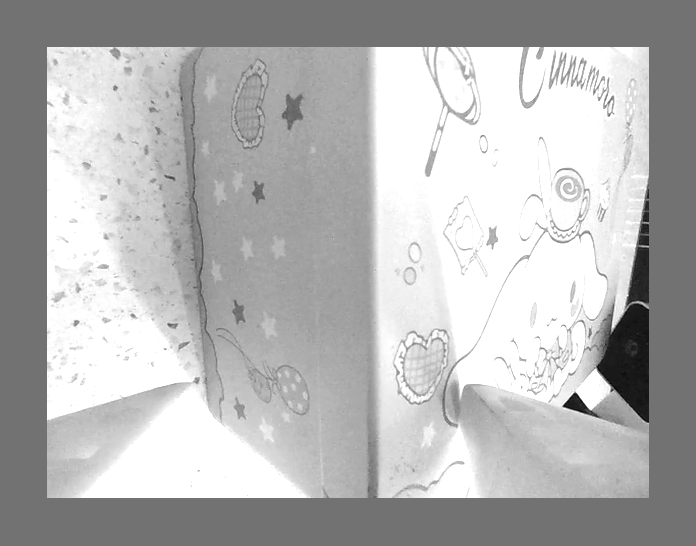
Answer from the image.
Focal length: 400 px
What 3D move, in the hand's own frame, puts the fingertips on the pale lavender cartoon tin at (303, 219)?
In the end effector's own frame, reaching the pale lavender cartoon tin at (303, 219) takes a move of 5mm to the left, 46mm up and 2mm forward.

